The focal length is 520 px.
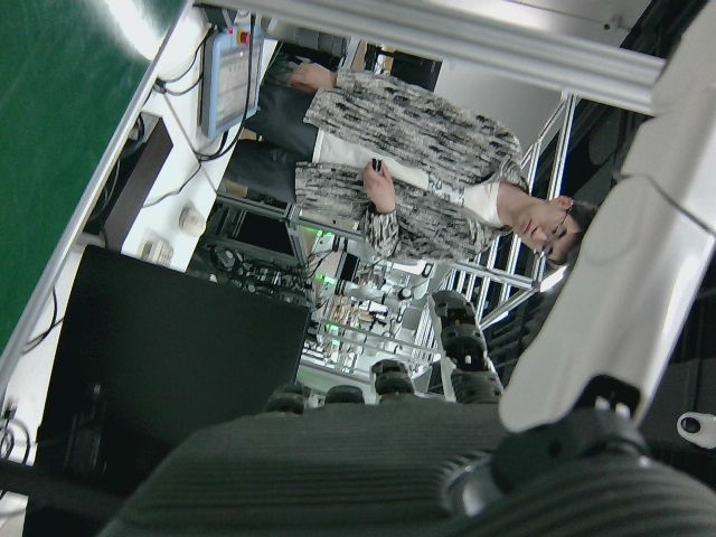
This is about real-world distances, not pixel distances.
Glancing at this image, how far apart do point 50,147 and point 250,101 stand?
1.01 metres

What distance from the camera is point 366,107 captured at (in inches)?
58.31

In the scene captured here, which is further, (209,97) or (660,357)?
(209,97)

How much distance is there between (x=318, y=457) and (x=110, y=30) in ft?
1.02

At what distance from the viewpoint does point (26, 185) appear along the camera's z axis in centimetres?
28.3

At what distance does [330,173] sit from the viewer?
1.51m

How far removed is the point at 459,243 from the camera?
1607 millimetres

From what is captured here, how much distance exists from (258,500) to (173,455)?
0.078 feet

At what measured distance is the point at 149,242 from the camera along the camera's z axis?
994mm

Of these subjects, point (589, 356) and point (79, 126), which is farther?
point (79, 126)

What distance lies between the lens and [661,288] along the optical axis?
9.1 centimetres

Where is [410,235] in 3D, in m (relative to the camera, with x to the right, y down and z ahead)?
(0.156, -0.114, 1.605)

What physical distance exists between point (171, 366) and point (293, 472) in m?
0.58

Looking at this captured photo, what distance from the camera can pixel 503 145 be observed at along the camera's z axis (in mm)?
1525

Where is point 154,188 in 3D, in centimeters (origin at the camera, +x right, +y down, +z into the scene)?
(-37.7, -15.5, 95.6)

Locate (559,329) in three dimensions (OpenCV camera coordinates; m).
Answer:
(0.037, 0.011, 0.096)

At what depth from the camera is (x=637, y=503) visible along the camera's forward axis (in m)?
0.07

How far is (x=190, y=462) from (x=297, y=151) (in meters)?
1.48

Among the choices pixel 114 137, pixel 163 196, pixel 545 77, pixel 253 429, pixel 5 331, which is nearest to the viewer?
pixel 253 429

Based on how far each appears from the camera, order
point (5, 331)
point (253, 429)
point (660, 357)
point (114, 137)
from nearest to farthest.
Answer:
1. point (660, 357)
2. point (253, 429)
3. point (5, 331)
4. point (114, 137)

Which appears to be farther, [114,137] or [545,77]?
[545,77]

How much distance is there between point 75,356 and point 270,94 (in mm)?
1006

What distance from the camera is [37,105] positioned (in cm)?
27.2
